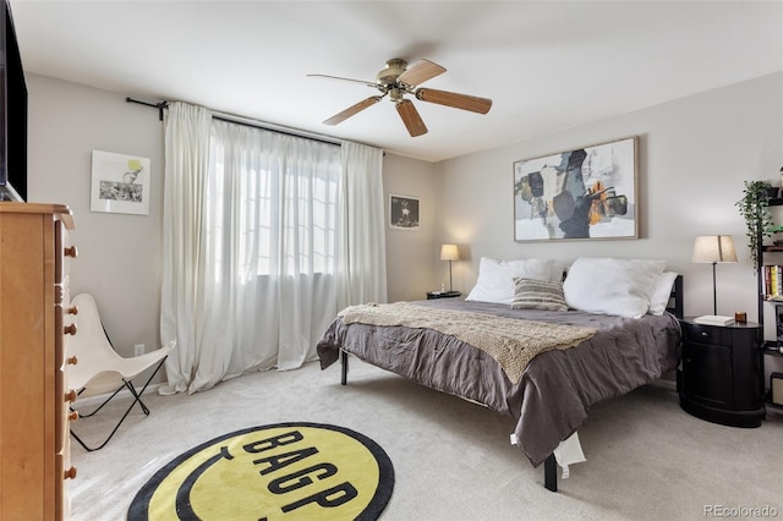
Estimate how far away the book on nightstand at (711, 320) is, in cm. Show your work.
Edge pixels: (694, 319), (734, 322)
True span ≈ 28.9 cm
Span in the image = √((734 − 694)² + (322 − 319)²) = 40 px
Focal length ≈ 380 px
Distance = focal length × true span ÷ span in the image = 380 × 28.9 ÷ 40 = 274.6 cm
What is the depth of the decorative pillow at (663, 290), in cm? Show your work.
Edge pixels: (670, 271), (654, 315)
True span ≈ 37.5 cm
Span in the image = √((670 − 654)² + (315 − 271)²) = 47 px
Distance = focal length × true span ÷ span in the image = 380 × 37.5 ÷ 47 = 303.2 cm
